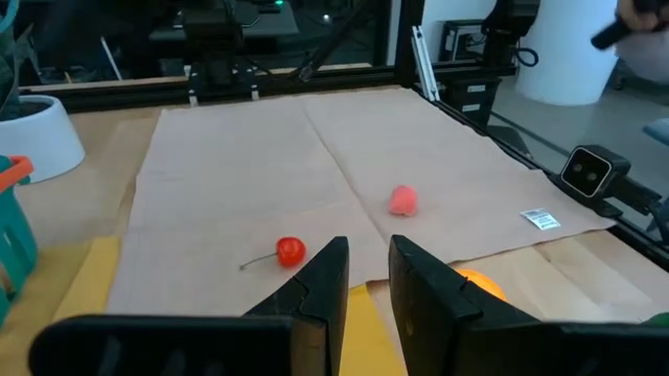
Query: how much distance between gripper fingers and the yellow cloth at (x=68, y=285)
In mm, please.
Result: 277
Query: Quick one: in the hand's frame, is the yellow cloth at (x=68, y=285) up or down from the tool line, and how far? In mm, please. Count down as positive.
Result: 105
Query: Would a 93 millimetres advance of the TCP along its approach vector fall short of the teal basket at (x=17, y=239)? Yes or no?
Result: yes
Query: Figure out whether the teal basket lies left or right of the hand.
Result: left
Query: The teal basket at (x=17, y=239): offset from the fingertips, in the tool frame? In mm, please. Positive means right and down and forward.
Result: -245, 62, 121
